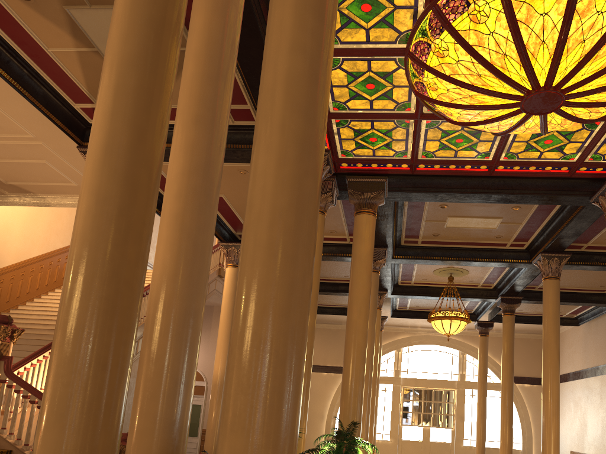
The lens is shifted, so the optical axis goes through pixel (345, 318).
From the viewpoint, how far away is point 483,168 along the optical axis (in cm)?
823

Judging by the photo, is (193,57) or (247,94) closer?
(193,57)

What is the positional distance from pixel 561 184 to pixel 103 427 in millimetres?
8088

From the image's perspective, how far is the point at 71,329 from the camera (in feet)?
7.42

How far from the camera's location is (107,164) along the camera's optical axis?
2.40m

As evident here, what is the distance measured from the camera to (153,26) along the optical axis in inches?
101

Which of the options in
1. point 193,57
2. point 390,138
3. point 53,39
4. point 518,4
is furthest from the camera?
point 390,138

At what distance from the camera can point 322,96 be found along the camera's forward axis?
247 centimetres

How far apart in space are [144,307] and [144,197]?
399 inches

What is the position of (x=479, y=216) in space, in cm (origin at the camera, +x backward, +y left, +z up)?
(-1024, -268, 203)

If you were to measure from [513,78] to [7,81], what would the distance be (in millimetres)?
5950

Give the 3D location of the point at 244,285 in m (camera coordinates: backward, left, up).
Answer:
(-2.26, 0.44, 0.15)

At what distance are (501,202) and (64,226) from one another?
12.3 m

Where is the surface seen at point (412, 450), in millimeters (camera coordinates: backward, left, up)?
(-23029, -3183, -5896)

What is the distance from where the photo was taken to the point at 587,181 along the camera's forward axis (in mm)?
8318

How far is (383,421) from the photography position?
2332cm

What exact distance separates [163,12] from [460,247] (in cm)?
1014

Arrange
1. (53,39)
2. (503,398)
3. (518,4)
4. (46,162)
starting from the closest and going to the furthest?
(518,4)
(53,39)
(46,162)
(503,398)

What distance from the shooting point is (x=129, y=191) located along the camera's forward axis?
2417 millimetres

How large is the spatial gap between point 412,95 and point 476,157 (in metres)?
1.88

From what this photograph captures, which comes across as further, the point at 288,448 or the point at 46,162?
the point at 46,162

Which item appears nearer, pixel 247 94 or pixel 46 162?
pixel 247 94

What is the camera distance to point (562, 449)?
20.7 metres
